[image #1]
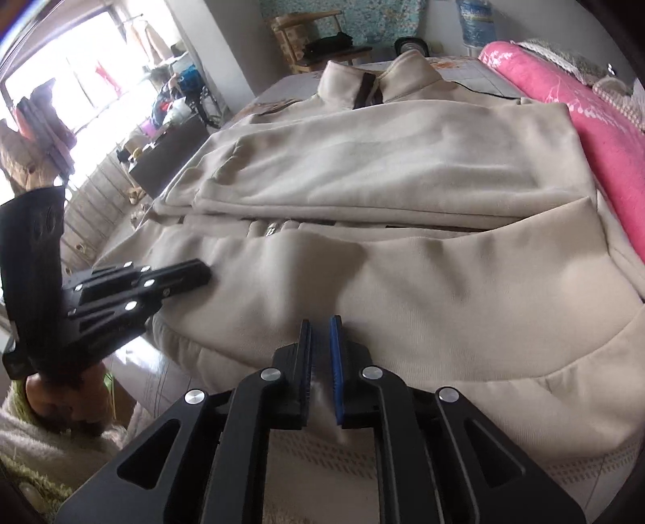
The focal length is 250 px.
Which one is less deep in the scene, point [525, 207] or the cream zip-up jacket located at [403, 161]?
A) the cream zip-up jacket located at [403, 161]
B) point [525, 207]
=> B
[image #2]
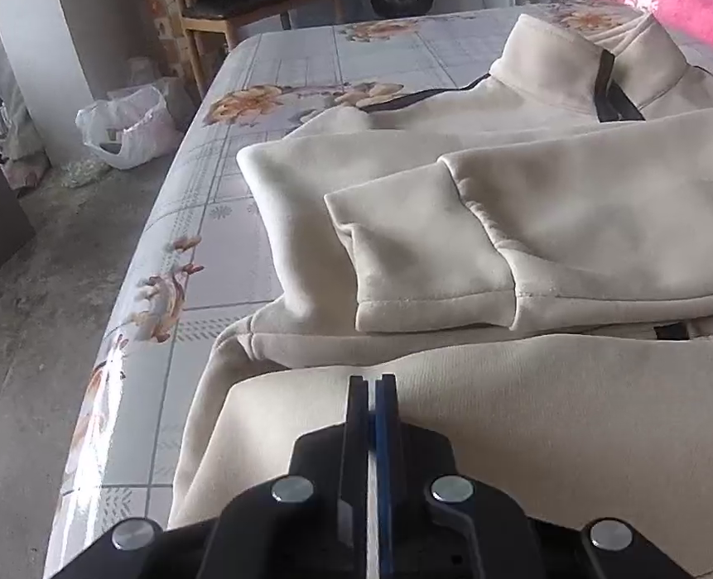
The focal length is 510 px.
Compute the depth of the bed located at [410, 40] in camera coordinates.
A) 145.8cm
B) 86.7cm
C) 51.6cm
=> C
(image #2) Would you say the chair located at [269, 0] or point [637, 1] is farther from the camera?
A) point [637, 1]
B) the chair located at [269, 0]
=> B
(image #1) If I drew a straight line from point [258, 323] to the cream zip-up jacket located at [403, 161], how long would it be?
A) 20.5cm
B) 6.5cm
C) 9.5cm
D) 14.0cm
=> D
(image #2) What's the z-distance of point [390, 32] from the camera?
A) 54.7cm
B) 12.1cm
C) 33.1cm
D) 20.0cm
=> A
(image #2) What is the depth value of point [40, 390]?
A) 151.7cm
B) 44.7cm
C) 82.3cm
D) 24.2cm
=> C
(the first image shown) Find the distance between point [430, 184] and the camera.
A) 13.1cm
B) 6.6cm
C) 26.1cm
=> A
